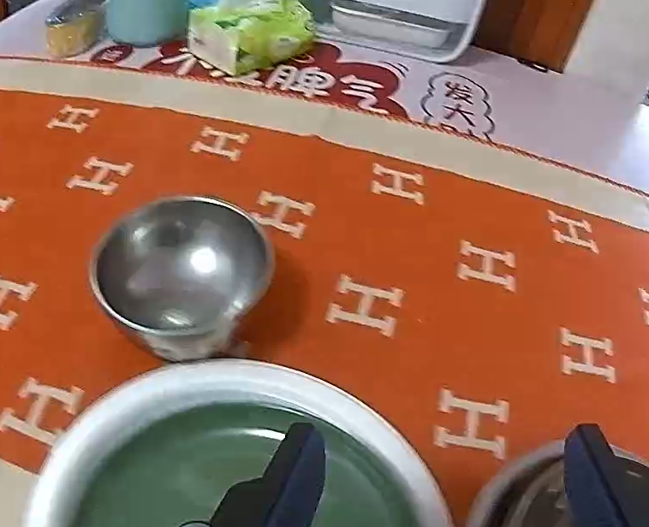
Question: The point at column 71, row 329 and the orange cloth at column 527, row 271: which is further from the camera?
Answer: the orange cloth at column 527, row 271

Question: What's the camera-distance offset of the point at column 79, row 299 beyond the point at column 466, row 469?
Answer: 5.7 cm

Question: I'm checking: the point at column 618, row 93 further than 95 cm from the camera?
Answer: no

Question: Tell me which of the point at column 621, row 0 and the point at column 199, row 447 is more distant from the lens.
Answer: the point at column 621, row 0

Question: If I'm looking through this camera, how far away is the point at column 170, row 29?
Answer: 62.9 cm

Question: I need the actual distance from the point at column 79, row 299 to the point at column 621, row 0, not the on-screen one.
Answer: 82.0 cm

